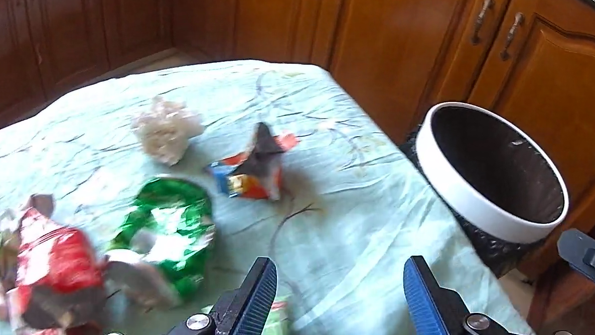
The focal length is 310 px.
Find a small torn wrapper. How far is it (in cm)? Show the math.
Location: (252, 173)
Edges: (238, 196), (262, 122)
Size in the image = √((262 - 238)² + (196 - 122)²) = 78 px
True size ≈ 5.8 cm
Depth = focal length × true size / size in the image = 310 × 5.8 / 78 = 23.1 cm
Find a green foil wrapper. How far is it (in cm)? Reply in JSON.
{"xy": [169, 227], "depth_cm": 18.0}
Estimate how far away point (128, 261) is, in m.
0.140
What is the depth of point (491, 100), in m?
0.612
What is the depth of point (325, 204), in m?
0.253
